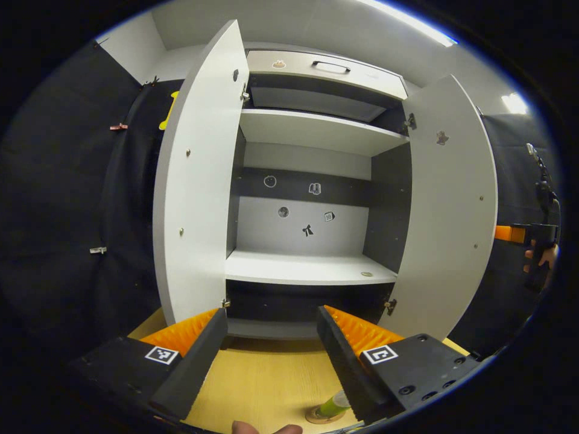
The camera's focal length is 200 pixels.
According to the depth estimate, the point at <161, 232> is 0.15 meters from the camera.
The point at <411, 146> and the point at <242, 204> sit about 0.60 meters from each other.
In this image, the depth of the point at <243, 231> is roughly 0.69 meters.
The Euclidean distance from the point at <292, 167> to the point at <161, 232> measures 0.59 meters.
